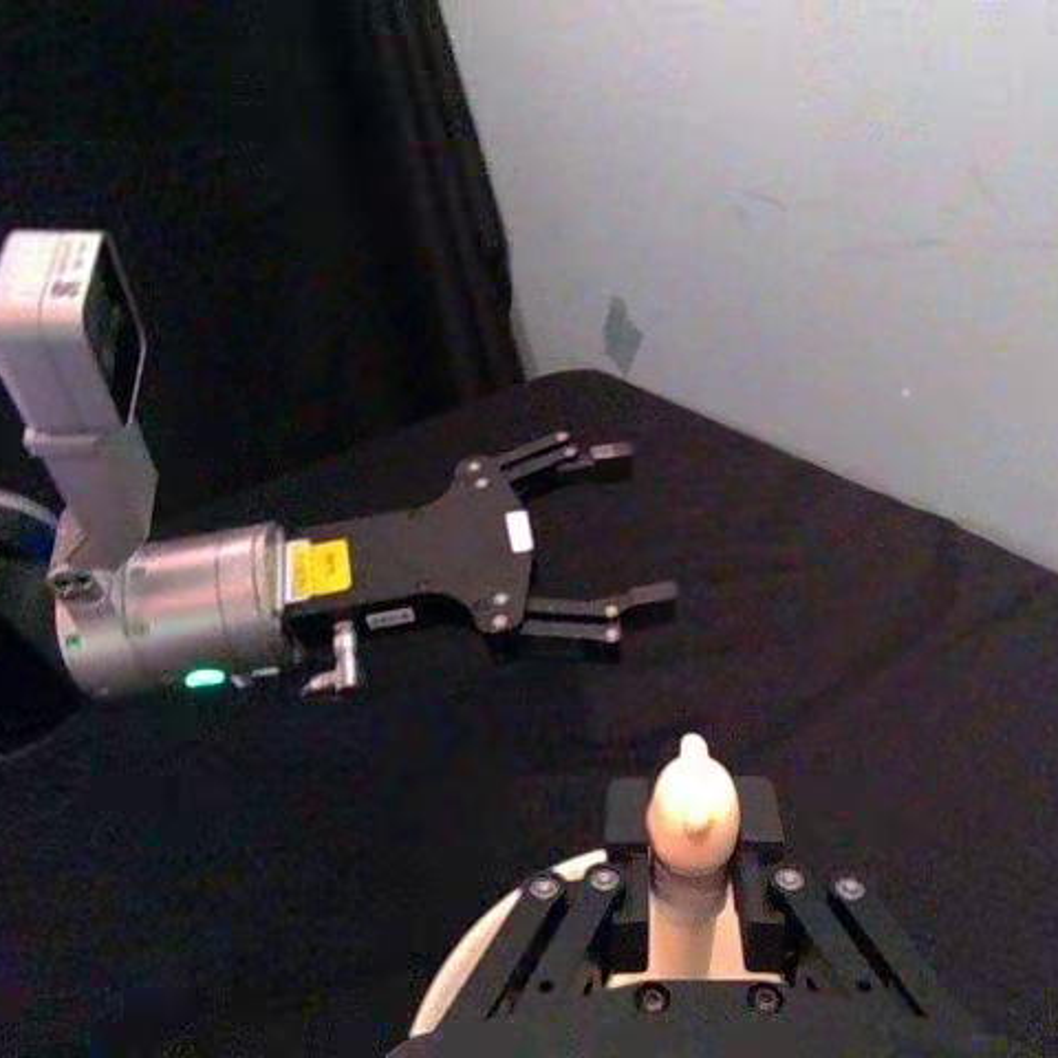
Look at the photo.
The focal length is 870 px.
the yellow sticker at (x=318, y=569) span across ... 2.4 centimetres.
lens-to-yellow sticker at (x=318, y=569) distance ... 33.5 centimetres.
